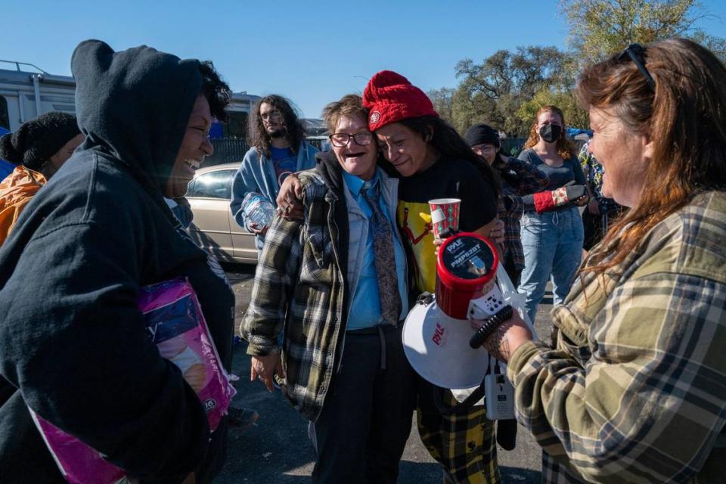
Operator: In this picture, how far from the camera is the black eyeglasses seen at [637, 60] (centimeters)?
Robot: 109.6
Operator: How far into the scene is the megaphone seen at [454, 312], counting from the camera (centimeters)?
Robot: 135.7
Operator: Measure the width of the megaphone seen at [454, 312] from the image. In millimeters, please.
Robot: 181
